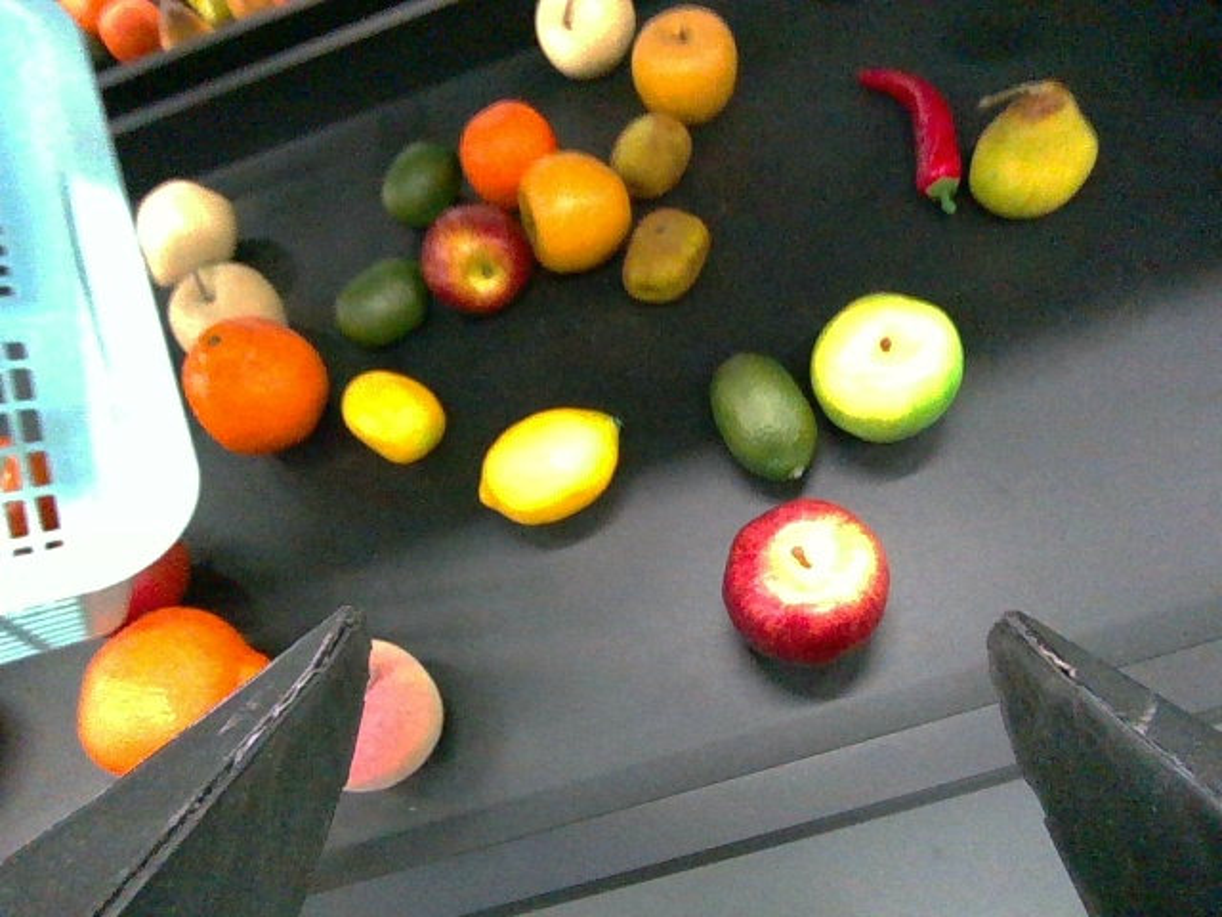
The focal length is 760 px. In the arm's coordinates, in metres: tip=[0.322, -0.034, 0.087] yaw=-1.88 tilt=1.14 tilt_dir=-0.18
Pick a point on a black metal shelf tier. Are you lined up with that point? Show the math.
Black metal shelf tier: pixel (1087, 459)
Going straight down, the gripper lands at: (800, 886)
Gap right in the picture ≈ 0.189 m
Gap up in the picture ≈ 0.211 m
Picture right, in the arm's axes = (cos(yaw), sin(yaw)) = (cos(-1.88), sin(-1.88)) = (-0.304, -0.953)
Picture up, in the arm's axes = (-sin(yaw), cos(yaw)) = (0.953, -0.304)
Move = gap right × picture right + gap up × picture up = 0.189 × (-0.304, -0.953) + 0.211 × (0.953, -0.304) = (0.144, -0.244) m
Goal = tip + move = (0.322, -0.034) + (0.144, -0.244) = (0.466, -0.278) m
Distance to move = √(0.144² + (-0.244)²) = 0.283 m
Lined up (within 0.02 m)? 0.283 ≥ 0.02, so no
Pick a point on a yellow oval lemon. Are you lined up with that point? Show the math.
Yellow oval lemon: pixel (552, 467)
Going straight down, the gripper lands at: (800, 886)
Gap right in the picture ≈ -0.113 m
Gap up in the picture ≈ 0.215 m
Picture right, in the arm's axes = (cos(yaw), sin(yaw)) = (cos(-1.88), sin(-1.88)) = (-0.304, -0.953)
Picture up, in the arm's axes = (-sin(yaw), cos(yaw)) = (0.953, -0.304)
Move = gap right × picture right + gap up × picture up = -0.113 × (-0.304, -0.953) + 0.215 × (0.953, -0.304) = (0.239, 0.042) m
Goal = tip + move = (0.322, -0.034) + (0.239, 0.042) = (0.561, 0.008) m
Distance to move = √(0.239² + 0.042²) = 0.243 m
Lined up (within 0.02 m)? 0.243 ≥ 0.02, so no
